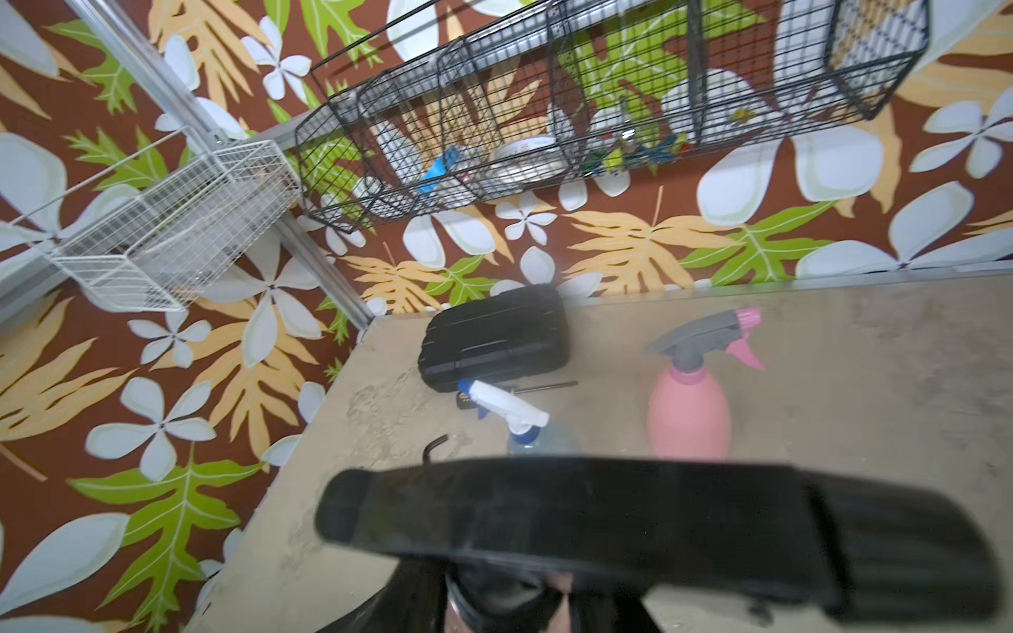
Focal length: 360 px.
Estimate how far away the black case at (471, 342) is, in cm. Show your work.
Real size ~ 24.5 cm
Edges: (420, 353), (566, 323)
Apparent size = sqrt((566 - 420)**2 + (353 - 323)**2) = 149 px
Depth = focal length * real size / apparent size = 360 * 24.5 / 149 = 59.2 cm
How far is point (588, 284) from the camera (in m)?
0.64
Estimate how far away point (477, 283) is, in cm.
71.6
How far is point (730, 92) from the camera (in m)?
0.39
